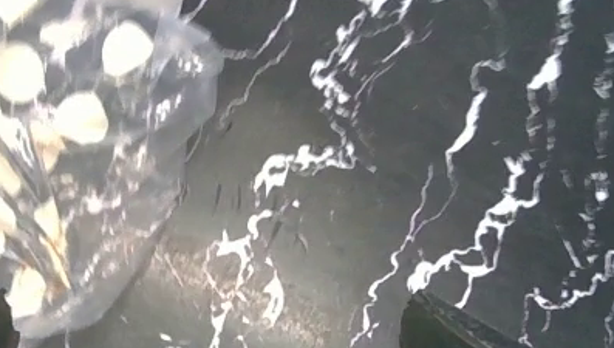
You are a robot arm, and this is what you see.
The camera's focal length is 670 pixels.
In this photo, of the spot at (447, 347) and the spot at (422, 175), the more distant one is the spot at (422, 175).
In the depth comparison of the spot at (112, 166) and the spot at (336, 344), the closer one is the spot at (112, 166).
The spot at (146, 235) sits 37.5cm from the camera.
